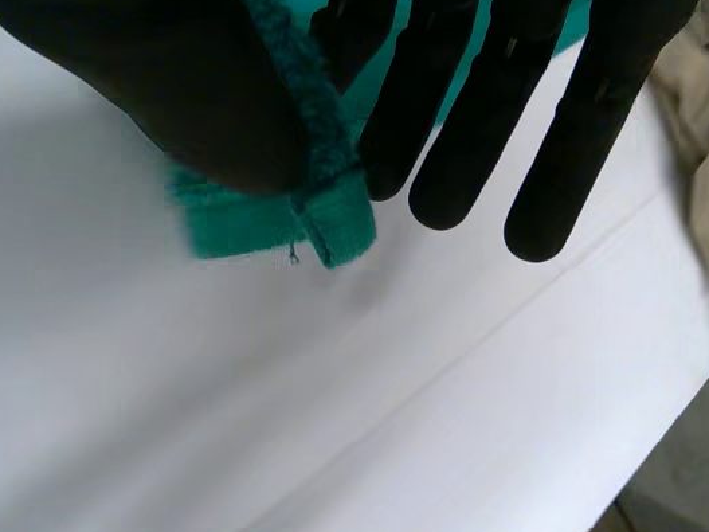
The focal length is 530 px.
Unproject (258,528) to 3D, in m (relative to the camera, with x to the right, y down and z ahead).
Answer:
(-0.036, 0.098, 0.202)

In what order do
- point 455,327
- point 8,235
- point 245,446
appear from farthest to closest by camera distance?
point 455,327 → point 245,446 → point 8,235

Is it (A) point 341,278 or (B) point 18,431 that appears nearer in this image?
(B) point 18,431

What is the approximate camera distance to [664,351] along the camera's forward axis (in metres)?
0.315

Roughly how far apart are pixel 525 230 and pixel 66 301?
5.74 inches

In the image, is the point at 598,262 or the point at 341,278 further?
the point at 598,262

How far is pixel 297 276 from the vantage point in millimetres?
211

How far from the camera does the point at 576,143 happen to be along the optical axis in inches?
4.52

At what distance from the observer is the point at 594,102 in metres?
0.111

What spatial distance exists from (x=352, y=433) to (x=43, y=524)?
0.109 meters

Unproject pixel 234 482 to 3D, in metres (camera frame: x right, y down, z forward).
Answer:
(-0.044, 0.080, 0.199)

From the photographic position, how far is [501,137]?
127mm

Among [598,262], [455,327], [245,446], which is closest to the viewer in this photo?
[245,446]

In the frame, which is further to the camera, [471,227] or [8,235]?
[471,227]

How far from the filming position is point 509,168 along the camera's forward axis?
0.264 metres

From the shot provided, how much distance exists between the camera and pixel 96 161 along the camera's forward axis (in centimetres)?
18.0

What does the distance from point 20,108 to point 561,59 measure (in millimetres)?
258

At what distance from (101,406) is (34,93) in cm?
10.5

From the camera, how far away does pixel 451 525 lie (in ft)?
0.783

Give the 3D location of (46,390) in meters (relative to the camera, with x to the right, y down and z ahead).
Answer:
(-0.098, 0.039, 0.173)

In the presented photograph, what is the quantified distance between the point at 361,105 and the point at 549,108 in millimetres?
119

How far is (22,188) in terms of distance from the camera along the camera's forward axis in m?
0.170

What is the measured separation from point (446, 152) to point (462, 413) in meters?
0.152
